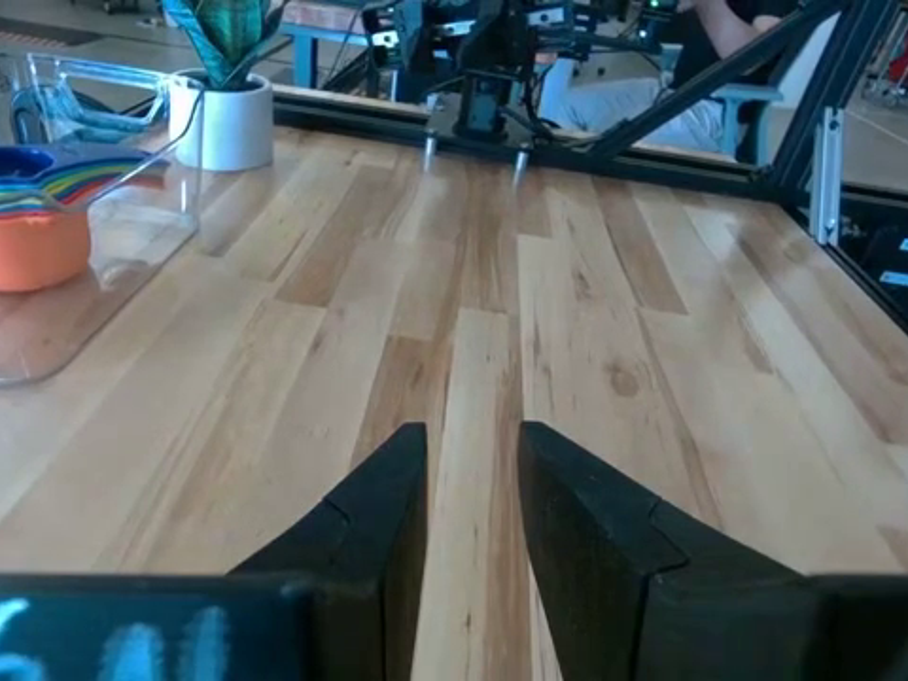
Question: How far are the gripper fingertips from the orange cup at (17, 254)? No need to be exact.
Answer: around 14 in

